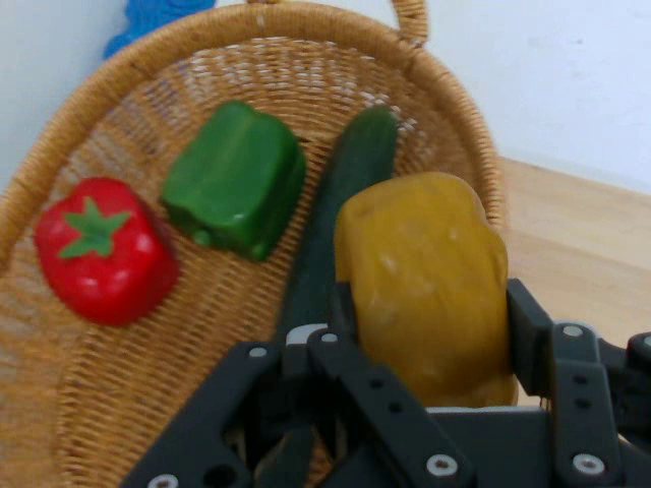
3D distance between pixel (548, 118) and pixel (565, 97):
1.8 cm.
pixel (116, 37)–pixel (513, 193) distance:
36.3 cm.
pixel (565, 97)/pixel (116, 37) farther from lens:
Pixel (116, 37).
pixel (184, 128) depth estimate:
38.5 cm.
